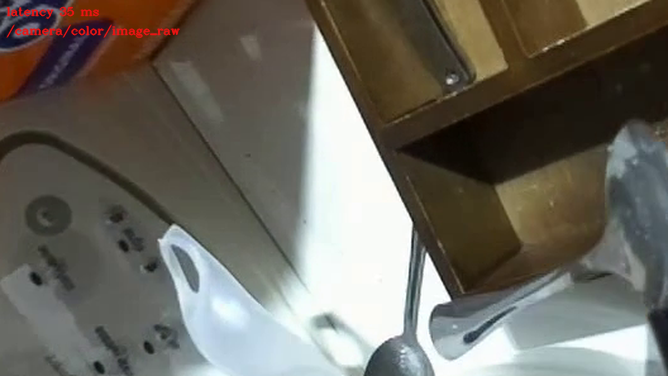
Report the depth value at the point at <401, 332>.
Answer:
Around 44.8 centimeters.
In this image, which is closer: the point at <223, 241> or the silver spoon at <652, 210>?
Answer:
The nearer one is the silver spoon at <652, 210>.
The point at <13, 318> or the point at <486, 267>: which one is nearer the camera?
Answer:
The point at <486, 267> is in front.
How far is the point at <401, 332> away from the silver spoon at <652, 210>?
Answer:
Just about 28.3 centimeters.
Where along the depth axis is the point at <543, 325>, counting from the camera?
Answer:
Close to 39.0 centimeters.
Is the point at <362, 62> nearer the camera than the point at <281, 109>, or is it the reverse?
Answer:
The point at <362, 62>, I think.
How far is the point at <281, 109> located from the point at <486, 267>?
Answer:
approx 14.3 centimeters
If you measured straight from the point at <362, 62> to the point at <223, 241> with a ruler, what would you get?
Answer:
~16.3 centimeters
